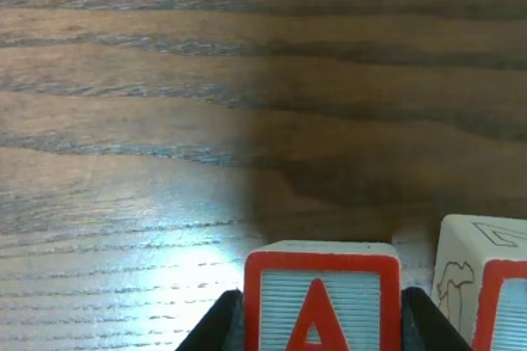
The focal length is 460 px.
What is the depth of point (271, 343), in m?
0.082
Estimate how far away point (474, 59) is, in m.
0.109
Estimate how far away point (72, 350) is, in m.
0.122
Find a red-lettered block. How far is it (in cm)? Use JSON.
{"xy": [321, 285], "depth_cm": 8.2}
